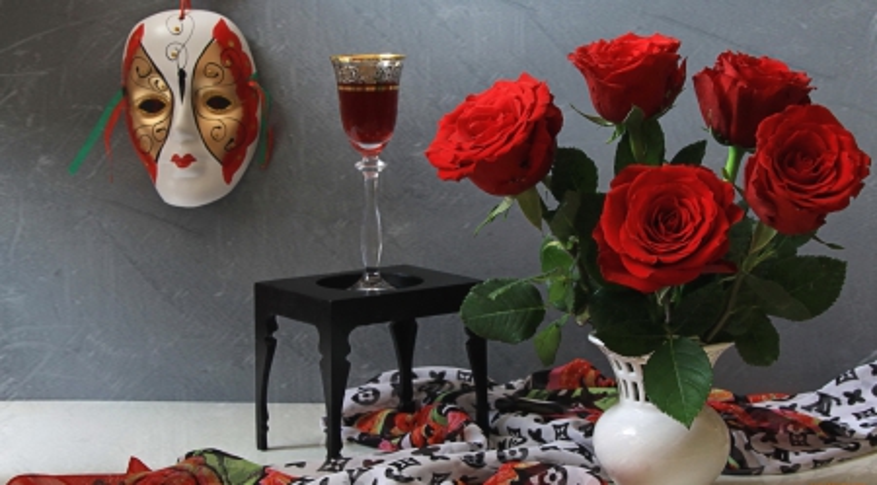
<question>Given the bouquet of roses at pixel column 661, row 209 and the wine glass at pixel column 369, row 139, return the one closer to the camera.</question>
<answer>The bouquet of roses</answer>
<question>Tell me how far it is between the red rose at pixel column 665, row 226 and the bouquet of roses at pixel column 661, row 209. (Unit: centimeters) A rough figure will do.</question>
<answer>1 cm</answer>
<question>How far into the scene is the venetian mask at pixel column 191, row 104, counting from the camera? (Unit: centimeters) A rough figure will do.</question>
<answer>152 cm</answer>
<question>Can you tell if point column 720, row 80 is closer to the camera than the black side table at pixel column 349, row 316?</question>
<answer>Yes</answer>
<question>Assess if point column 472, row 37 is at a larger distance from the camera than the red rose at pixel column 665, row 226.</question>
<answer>Yes</answer>
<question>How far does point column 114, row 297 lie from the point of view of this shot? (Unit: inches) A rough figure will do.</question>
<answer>63 in</answer>
